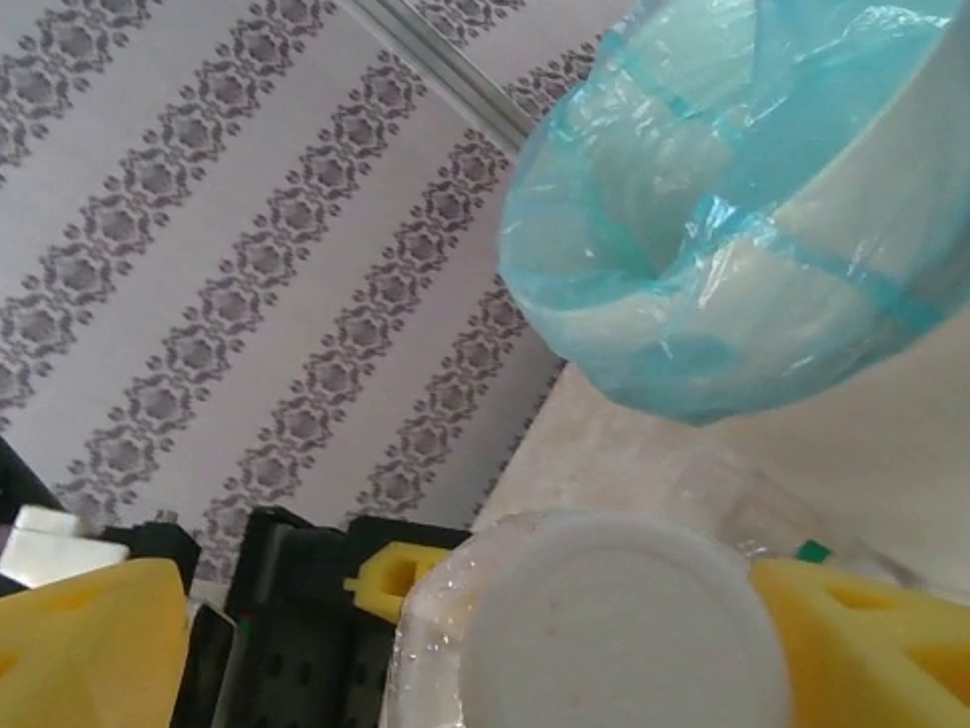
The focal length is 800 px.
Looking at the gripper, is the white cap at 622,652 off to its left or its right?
I'm going with right.
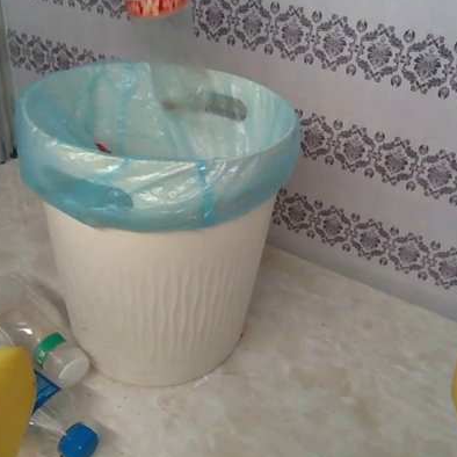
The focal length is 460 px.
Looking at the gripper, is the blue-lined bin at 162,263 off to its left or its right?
I'm going with left.
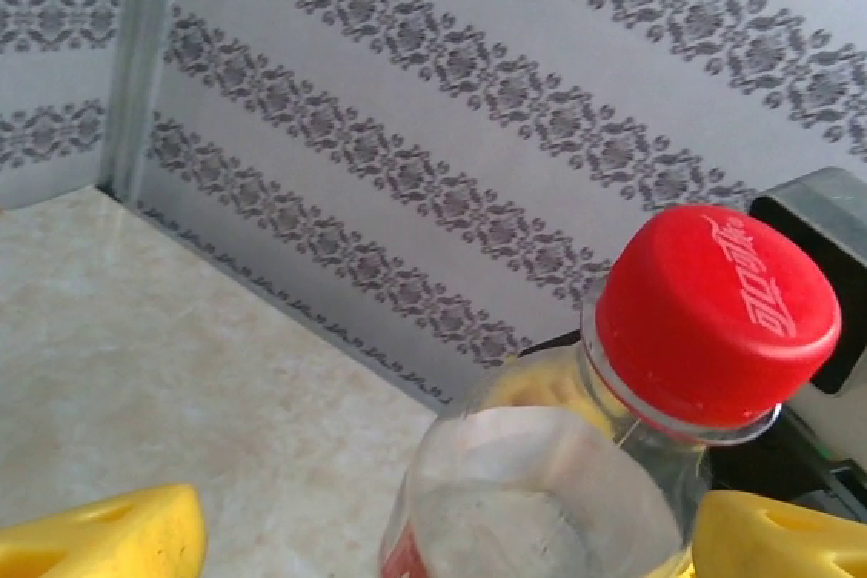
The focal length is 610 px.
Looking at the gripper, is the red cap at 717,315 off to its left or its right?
I'm going with right.
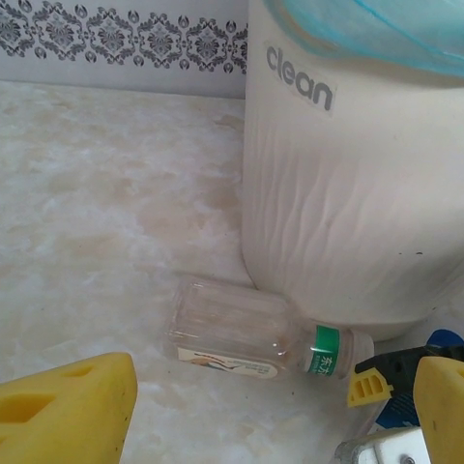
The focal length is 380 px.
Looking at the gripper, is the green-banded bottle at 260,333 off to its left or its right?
I'm going with left.
